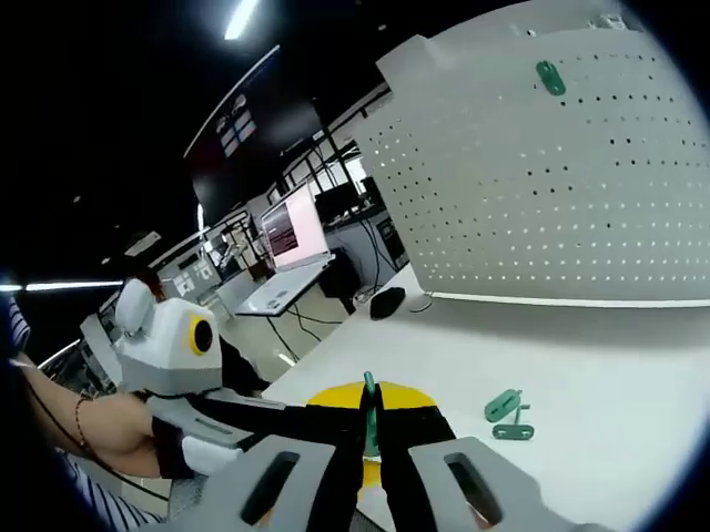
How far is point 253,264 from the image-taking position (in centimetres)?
418.2

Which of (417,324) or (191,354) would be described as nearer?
(191,354)

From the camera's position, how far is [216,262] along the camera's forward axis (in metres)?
4.28

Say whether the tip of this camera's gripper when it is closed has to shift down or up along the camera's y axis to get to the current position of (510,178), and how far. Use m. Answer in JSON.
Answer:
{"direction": "up", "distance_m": 0.178}

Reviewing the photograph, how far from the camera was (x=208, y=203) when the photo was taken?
0.70 meters

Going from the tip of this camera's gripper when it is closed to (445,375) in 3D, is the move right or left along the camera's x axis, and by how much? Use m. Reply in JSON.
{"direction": "right", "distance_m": 0.094}

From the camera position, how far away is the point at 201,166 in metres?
0.64

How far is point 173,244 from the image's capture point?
408.2cm

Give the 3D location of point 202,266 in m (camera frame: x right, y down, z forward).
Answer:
(-3.855, -0.128, 4.450)

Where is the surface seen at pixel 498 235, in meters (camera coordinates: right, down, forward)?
(0.192, -0.054, 0.308)

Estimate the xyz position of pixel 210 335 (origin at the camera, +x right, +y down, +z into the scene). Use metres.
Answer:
(-0.112, 0.045, 0.134)

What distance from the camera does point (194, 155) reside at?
631 millimetres

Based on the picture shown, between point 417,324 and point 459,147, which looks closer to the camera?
point 459,147

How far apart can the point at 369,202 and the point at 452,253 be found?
3.20 meters

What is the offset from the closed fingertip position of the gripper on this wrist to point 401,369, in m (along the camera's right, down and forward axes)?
(0.038, 0.095, 0.210)

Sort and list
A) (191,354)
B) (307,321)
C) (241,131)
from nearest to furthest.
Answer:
(191,354)
(241,131)
(307,321)

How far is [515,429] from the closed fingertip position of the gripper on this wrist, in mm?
165

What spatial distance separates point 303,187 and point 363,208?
2564mm

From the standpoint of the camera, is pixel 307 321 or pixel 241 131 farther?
pixel 307 321

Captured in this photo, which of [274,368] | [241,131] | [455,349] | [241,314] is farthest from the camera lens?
[274,368]

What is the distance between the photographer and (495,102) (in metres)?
0.20

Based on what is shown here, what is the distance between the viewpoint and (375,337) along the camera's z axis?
0.45m

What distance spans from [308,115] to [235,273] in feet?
14.41

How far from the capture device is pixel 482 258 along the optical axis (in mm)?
352

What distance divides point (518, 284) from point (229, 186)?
82.7 cm

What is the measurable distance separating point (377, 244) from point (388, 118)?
2.23 metres

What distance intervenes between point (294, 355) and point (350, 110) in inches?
162.74
